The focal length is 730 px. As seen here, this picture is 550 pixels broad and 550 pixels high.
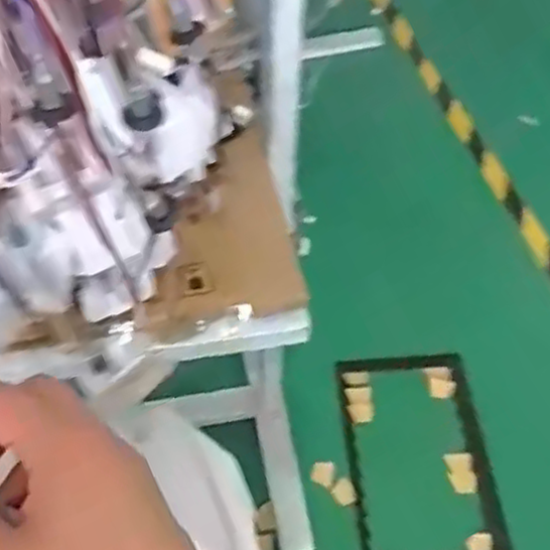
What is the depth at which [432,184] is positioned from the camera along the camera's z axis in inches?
62.25

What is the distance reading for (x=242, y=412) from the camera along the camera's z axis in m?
1.24

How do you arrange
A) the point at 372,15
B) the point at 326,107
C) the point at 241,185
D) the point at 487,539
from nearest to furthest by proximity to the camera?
the point at 241,185, the point at 487,539, the point at 326,107, the point at 372,15

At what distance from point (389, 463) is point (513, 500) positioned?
0.20 m

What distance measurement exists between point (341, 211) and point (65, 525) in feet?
4.52

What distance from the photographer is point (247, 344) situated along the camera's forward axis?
0.65m

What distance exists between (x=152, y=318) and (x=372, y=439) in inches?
27.34

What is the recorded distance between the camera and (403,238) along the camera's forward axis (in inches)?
59.16

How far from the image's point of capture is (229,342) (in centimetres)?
65.0

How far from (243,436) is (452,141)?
0.82 metres

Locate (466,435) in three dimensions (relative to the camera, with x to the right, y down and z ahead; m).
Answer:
(0.309, 0.258, 1.235)

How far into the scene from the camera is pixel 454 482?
1183 millimetres

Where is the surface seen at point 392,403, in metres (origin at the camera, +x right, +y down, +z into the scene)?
(0.195, 0.213, 1.263)

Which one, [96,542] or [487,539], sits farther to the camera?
[487,539]

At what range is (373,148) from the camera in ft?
5.51

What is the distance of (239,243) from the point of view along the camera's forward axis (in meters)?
0.69

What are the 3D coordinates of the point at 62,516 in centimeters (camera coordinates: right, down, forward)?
(-7.4, 8.3, 25.8)

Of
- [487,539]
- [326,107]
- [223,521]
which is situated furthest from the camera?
[326,107]

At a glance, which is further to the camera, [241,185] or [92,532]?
[241,185]

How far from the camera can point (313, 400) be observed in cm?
127.0

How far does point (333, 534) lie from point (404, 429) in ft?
0.68

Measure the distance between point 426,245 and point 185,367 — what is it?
557 mm

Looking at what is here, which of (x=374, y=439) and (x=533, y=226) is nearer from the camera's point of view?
(x=374, y=439)
